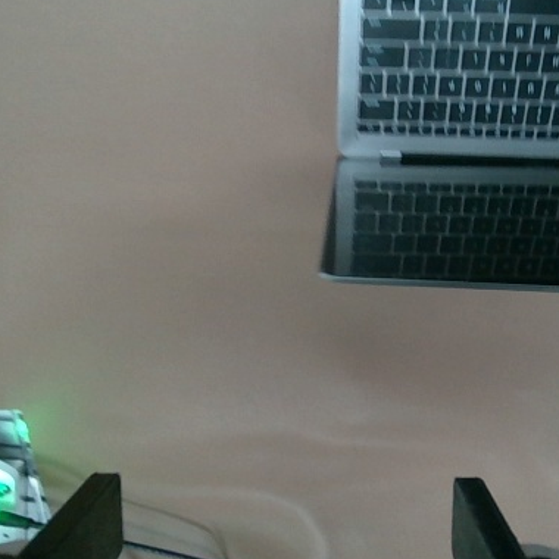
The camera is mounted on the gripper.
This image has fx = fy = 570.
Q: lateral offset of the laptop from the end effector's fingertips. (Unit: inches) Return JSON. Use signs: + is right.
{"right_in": 6.8}
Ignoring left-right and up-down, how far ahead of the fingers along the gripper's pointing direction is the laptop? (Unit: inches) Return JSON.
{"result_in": 10.0}
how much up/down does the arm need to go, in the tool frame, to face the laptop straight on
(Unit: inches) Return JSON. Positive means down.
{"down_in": -7.0}
